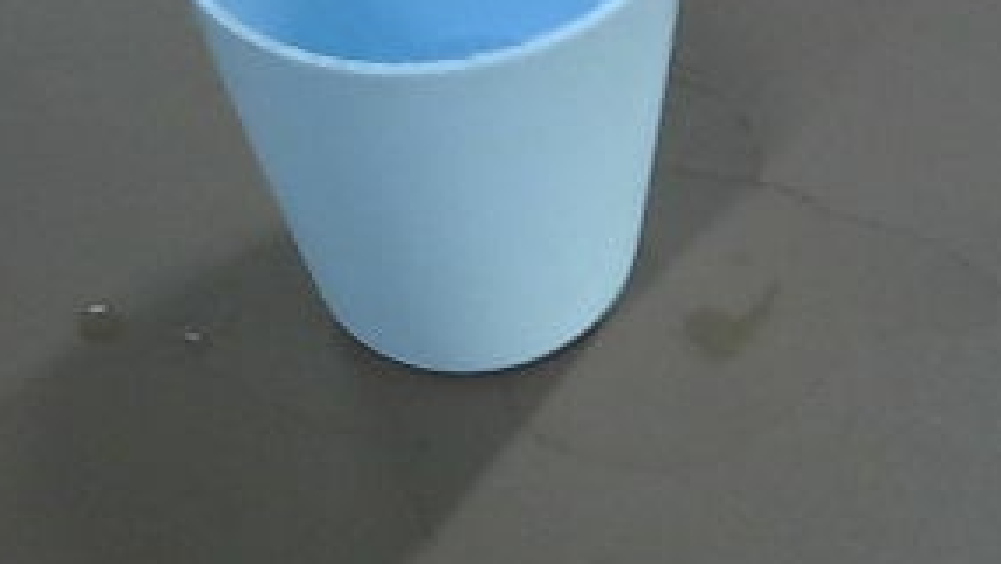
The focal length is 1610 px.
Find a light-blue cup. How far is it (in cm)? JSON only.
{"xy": [435, 75], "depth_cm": 21.1}
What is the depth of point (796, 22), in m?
0.326
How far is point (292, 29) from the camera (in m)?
0.253
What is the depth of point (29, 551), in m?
0.256
